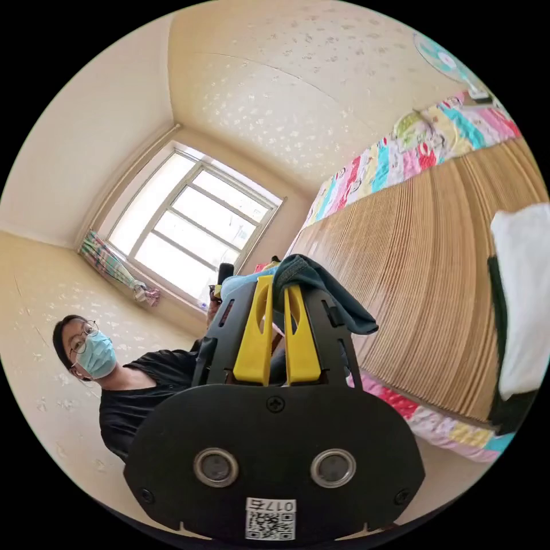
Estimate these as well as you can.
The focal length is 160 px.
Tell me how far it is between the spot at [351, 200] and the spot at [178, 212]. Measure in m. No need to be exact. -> approx. 2.1 metres
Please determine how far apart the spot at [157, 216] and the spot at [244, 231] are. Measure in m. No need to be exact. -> approx. 1.3 metres
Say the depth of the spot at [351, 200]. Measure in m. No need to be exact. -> approx. 1.0 metres
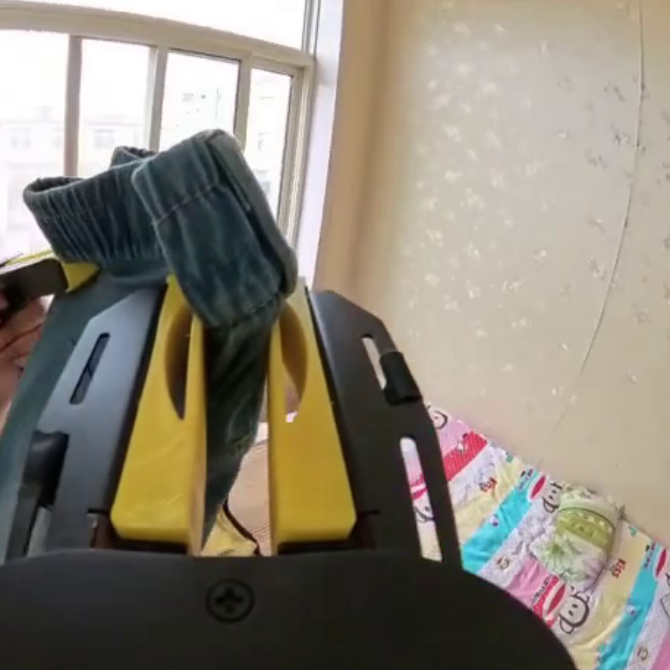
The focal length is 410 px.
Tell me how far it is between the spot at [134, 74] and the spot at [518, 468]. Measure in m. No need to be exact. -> approx. 2.5 metres
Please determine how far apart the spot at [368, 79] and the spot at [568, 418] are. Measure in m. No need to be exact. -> approx. 2.0 metres
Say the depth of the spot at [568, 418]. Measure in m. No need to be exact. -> approx. 1.8 metres
